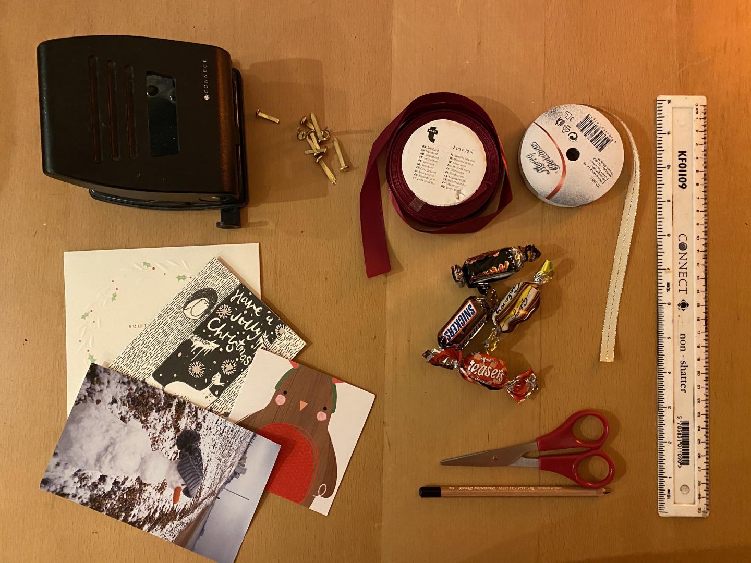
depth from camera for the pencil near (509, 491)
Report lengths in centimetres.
The distance from the camera to the pencil near (509, 491) is 45.3 centimetres.
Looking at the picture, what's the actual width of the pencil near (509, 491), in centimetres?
From the image, the width of the pencil near (509, 491) is estimated at 0.7 centimetres.
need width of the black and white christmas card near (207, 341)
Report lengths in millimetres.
The estimated width of the black and white christmas card near (207, 341) is 98 millimetres.
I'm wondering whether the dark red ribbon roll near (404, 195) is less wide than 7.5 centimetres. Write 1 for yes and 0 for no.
0
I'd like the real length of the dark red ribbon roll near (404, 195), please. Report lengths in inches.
Along its longest axis, the dark red ribbon roll near (404, 195) measures 5.7 inches.
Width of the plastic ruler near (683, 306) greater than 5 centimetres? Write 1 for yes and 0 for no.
0
